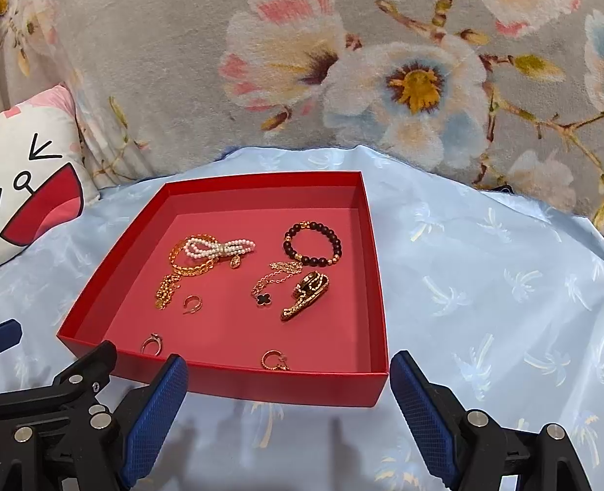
How far off is the grey floral blanket at pixel (x=385, y=72) from whoever took this picture? Use millimeters. Digits only.
Answer:
318
Give the 3D distance separating the gold-and-black clip at pixel (x=305, y=295) and the shallow red tray at pixel (x=267, y=383). Use millimeters. Digits only.
Answer:
96
Where along the depth axis is the gold-and-black clip at pixel (x=305, y=295), counting from the camera? Use millimeters. Digits only.
Answer:
246
Please tell me the depth of the shallow red tray at pixel (x=267, y=383) as seen from the camera. Use millimeters. Digits only.
Answer:
161
